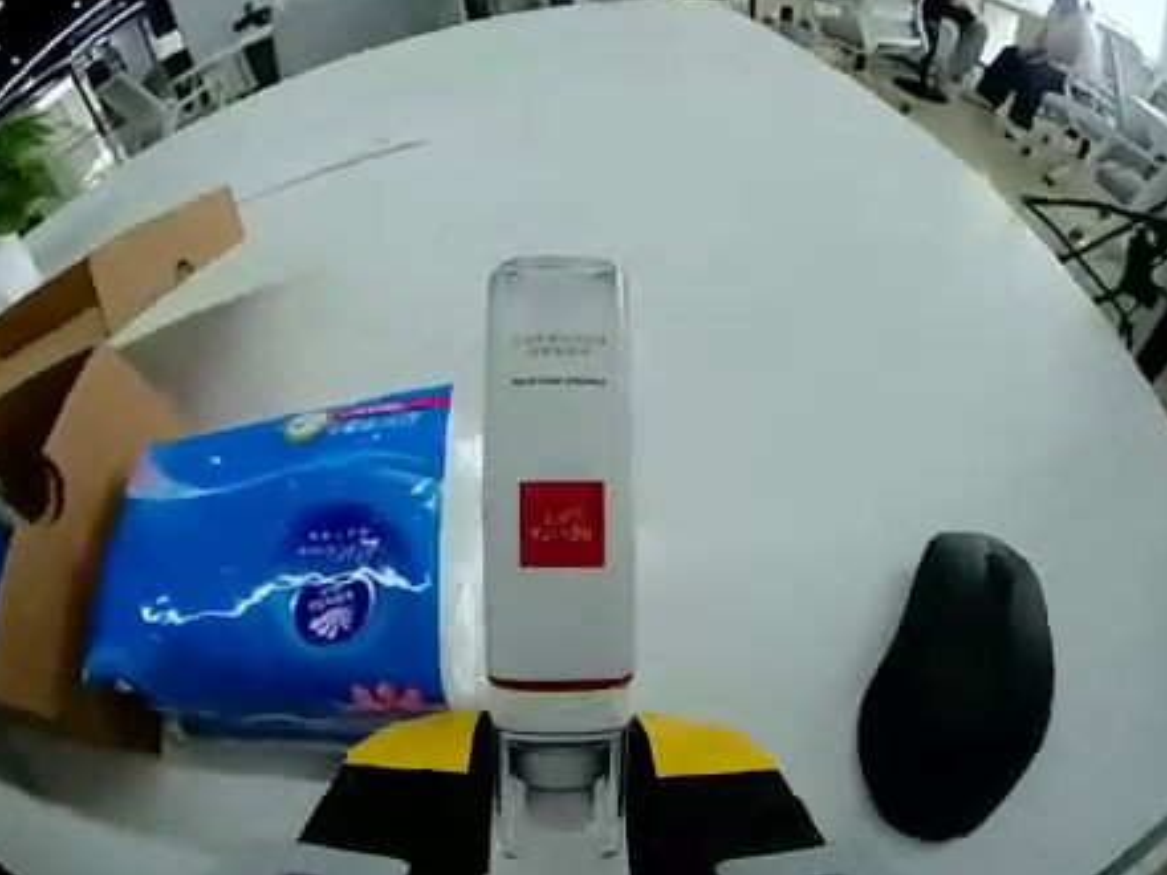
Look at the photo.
Width of the red square label please. In centimeters, please.
Answer:
Probably around 1.4cm.
Tell me the distance from the viewpoint to the box at column 62, row 375. In centimeters, please.
Answer:
About 18.8cm.
Need the closer of the black mouse and the red square label to the camera.
Answer:
It looks like the red square label is nearer.
